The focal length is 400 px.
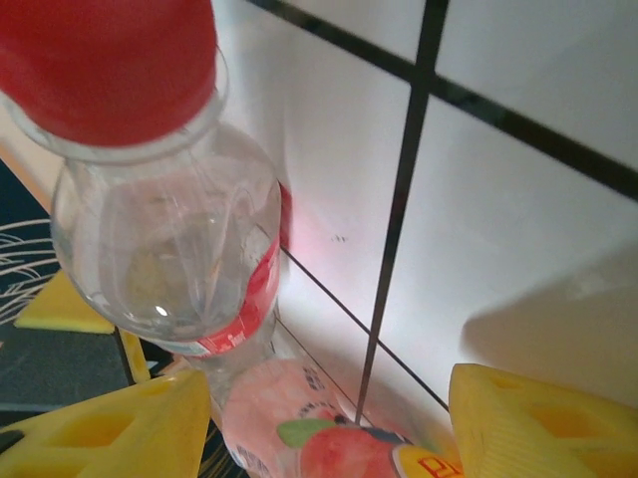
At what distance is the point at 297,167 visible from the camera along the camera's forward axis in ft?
0.384

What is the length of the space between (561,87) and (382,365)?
124 millimetres

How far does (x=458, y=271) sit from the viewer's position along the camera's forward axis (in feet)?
0.278

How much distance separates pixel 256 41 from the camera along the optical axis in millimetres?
97

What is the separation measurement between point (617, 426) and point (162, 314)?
0.108m

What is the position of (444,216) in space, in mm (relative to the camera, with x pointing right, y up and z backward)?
(25, 5, -79)

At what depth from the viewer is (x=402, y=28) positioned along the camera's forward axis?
0.062 metres

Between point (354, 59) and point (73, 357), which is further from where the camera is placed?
point (73, 357)

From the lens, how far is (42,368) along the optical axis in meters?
0.148

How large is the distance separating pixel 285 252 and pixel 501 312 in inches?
4.07

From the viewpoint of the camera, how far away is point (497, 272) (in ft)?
0.247

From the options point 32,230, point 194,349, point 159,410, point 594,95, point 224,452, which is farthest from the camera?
point 224,452

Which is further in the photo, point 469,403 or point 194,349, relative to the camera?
point 194,349

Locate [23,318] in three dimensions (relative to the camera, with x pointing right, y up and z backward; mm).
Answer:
(-110, -28, -146)

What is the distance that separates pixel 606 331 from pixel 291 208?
0.097 m

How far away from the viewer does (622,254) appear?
0.178ft

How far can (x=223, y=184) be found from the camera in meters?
0.109

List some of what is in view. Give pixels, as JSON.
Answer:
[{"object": "red-capped bottle", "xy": [170, 240]}]
